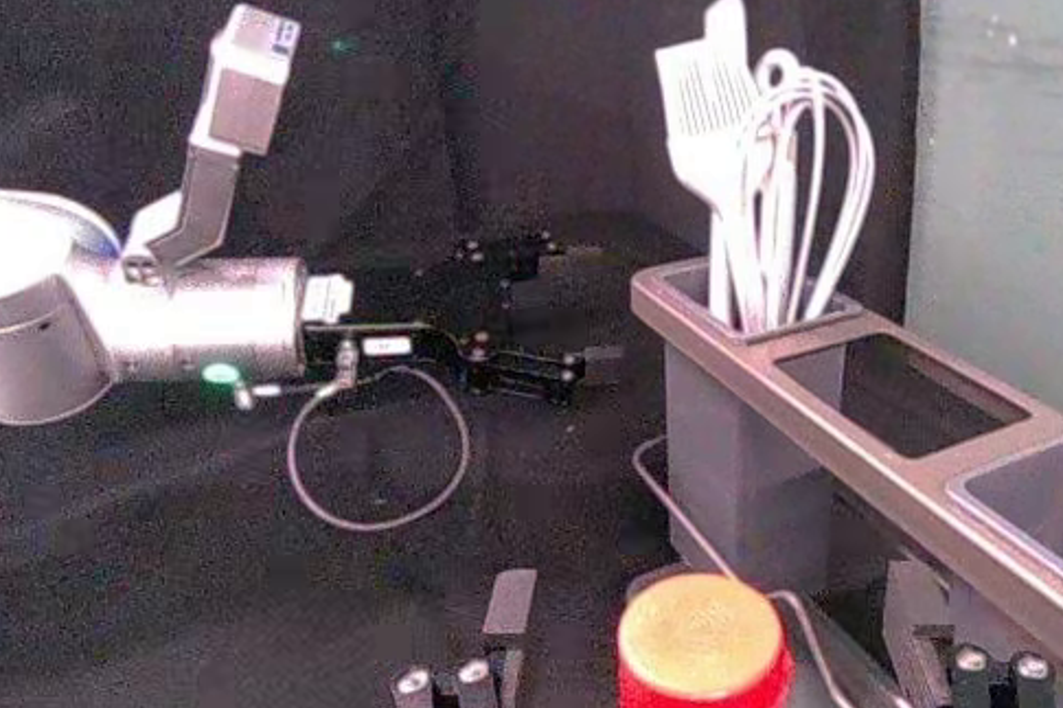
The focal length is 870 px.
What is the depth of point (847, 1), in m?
0.88
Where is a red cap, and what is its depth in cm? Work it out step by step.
Position in the image: (704, 689)
Edges: (619, 675), (792, 670)
Apparent size = √((792 - 619)² + (675 - 670)²) = 173 px
Actual size ≈ 2.7 cm
Distance = focal length · actual size / apparent size = 870 · 2.7 / 173 = 13.6 cm
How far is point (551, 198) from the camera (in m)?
0.90
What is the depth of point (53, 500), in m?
0.47
